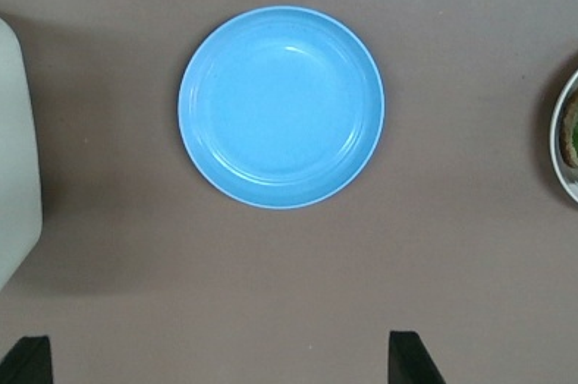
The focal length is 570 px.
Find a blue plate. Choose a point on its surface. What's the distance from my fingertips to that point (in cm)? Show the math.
Where the fingertips would meet: pixel (224, 347), depth ≈ 16.4 cm
Blue plate: pixel (282, 100), depth ≈ 56.0 cm
Forward = object depth - fingertip depth = 56.0 - 16.4 = 39.6 cm
Right of the fingertips ≈ 3.2 cm
Down from the fingertips ≈ -9.4 cm
Straight-line distance = √(forward² + right² + down²) = √(39.6² + 3.2² + (-9.4)²) = 40.8 cm
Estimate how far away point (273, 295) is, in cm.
61.5
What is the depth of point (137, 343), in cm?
61.7
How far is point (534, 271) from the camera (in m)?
0.632
